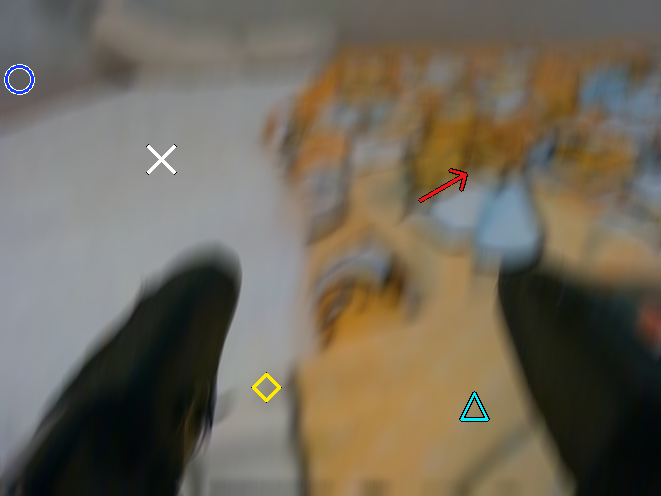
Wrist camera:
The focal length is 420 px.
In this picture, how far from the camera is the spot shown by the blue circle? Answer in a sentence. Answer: The spot shown by the blue circle is at a depth of 42.7 inches.
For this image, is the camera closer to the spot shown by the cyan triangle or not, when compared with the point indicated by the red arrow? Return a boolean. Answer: True
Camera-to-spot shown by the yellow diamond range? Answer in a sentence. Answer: The distance from the camera to the spot shown by the yellow diamond is 10.9 inches.
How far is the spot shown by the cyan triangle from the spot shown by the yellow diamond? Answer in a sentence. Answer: Measured in 3D, the distance from the spot shown by the cyan triangle to the spot shown by the yellow diamond is 5.0 inches.
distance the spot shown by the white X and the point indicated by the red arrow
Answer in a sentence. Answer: Taking depth into account, the spot shown by the white X and the point indicated by the red arrow are 21.0 inches apart.
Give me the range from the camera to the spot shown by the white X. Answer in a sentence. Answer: The spot shown by the white X has a depth from the camera of 28.9 inches.
